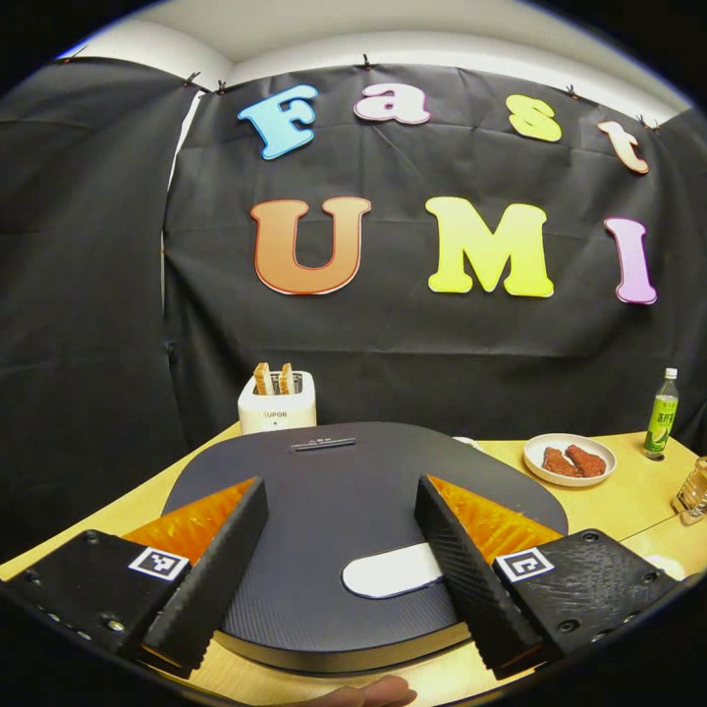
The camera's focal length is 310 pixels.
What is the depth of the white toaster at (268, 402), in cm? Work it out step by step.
Real size ≈ 11.7 cm
Edges: (239, 406), (315, 396)
Apparent size = √((315 − 239)² + (406 − 396)²) = 77 px
Depth = focal length × real size ÷ apparent size = 310 × 11.7 ÷ 77 = 47.1 cm
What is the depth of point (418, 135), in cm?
61.4
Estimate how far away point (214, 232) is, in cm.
71.4
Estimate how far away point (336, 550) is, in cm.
10.9
